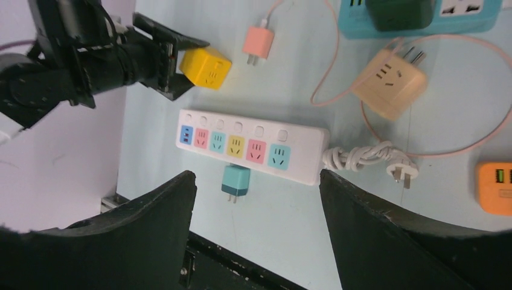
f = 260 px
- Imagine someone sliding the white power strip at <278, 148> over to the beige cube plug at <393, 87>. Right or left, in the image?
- Right
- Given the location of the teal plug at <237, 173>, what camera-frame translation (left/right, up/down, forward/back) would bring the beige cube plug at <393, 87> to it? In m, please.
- Left by 0.17 m, down by 0.11 m, forward by 0.16 m
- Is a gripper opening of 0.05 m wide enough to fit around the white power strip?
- Nope
